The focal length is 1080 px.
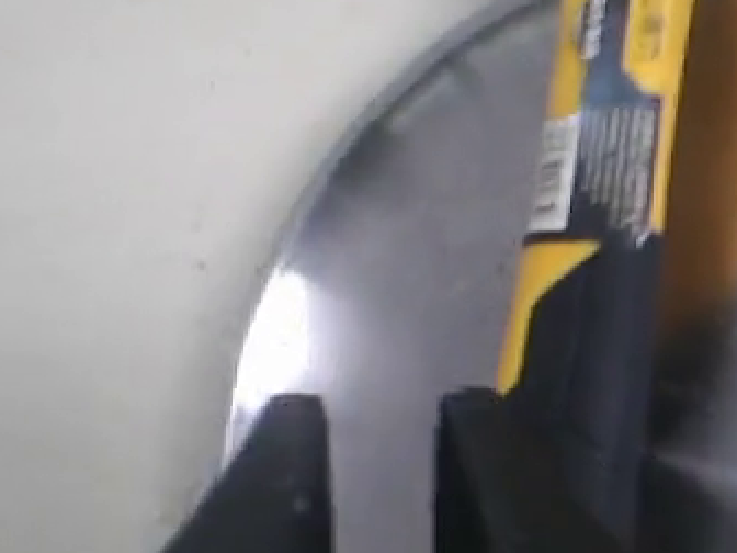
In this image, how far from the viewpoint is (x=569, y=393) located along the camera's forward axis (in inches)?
7.45

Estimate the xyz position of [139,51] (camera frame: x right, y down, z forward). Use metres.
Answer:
(-0.075, -0.073, 0.349)

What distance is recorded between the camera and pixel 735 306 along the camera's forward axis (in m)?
0.207

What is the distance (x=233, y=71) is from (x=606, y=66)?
14.6cm

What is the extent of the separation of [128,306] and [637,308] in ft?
0.573

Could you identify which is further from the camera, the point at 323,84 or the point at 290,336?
the point at 323,84

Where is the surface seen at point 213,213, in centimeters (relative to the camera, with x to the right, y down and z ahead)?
(-4.4, -1.8, 30.8)

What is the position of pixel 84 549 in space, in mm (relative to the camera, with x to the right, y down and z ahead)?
(-77, 74, 306)

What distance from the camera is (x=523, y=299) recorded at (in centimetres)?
20.1

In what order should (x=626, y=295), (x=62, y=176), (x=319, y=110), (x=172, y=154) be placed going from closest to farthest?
(x=626, y=295) < (x=319, y=110) < (x=172, y=154) < (x=62, y=176)

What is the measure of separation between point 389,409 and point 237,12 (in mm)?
141

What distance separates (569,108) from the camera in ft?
0.668

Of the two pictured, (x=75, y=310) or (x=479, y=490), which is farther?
(x=75, y=310)

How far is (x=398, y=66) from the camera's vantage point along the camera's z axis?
10.88 inches

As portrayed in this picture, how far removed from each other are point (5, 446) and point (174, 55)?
13.0cm

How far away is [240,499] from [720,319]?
0.139m

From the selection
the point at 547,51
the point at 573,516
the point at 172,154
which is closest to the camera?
the point at 573,516

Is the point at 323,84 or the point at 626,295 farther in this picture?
the point at 323,84

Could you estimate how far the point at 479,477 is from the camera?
9.7cm

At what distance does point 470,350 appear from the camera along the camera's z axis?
0.780 feet

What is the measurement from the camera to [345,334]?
257 mm

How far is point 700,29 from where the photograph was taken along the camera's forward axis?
213 millimetres

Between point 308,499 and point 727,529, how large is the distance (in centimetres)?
12.9
